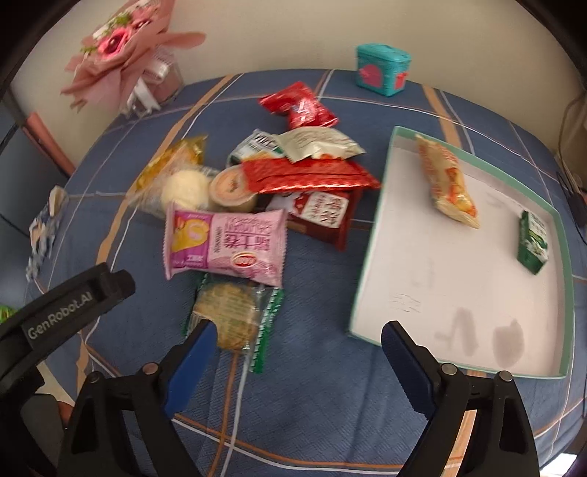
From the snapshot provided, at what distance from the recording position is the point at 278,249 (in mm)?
177

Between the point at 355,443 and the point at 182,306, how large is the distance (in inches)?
7.40

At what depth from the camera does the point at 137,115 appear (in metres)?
0.368

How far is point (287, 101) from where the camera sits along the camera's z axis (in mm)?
223

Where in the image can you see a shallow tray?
[371,235]

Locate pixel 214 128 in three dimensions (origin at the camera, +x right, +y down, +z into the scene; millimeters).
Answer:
(-125, -194, 283)

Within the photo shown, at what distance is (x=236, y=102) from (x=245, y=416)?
1.403 ft

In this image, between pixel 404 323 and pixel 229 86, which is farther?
pixel 229 86

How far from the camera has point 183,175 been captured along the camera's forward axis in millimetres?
185

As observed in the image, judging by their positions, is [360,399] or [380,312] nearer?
[360,399]

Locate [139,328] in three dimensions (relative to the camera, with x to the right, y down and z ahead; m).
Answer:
(-0.157, 0.071, 0.178)

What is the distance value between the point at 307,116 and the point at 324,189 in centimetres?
12.1

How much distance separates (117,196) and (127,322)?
20.6cm

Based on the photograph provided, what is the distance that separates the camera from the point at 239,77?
1.209ft

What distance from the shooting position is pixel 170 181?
18.3 cm

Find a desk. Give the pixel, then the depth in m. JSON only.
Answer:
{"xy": [312, 385], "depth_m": 0.150}

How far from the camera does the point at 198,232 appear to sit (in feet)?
0.518

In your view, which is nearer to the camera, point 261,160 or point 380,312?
point 380,312

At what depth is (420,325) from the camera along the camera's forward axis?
0.157 metres
